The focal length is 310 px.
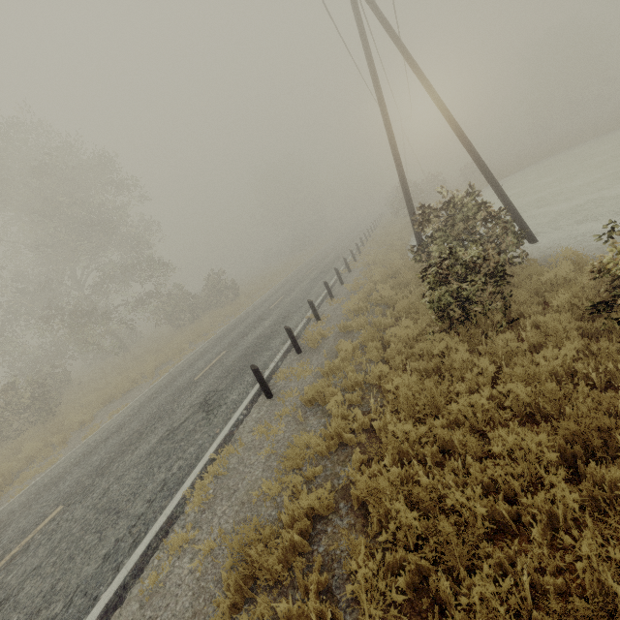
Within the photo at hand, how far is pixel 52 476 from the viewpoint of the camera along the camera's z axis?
30.5 feet

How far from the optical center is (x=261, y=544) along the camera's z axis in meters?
3.79

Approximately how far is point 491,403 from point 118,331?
34.4m

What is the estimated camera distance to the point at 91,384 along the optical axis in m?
19.8

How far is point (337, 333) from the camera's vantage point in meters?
10.7

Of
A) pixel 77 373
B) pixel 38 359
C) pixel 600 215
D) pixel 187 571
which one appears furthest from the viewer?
pixel 77 373

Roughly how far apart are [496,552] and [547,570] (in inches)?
19.1

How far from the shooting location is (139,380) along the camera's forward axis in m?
16.9

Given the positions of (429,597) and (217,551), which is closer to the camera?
(429,597)

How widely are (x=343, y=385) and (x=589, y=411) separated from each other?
14.4 ft

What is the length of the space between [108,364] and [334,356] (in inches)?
897

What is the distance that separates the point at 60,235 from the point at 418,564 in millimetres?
25074

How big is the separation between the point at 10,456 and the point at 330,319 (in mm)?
15302

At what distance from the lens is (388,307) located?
1122 centimetres

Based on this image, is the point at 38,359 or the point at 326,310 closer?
the point at 326,310

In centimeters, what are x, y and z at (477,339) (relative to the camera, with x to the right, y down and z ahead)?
(382, 68, 709)

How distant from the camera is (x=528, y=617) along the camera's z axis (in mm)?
2797

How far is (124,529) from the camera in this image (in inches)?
223

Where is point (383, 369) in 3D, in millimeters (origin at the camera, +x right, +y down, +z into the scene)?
(1666, 1357, 7062)

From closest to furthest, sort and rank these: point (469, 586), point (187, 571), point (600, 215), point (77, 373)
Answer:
point (469, 586) → point (187, 571) → point (600, 215) → point (77, 373)

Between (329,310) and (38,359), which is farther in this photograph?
(38,359)

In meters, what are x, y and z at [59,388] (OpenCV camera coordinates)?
(-16.81, 5.30, 20.81)
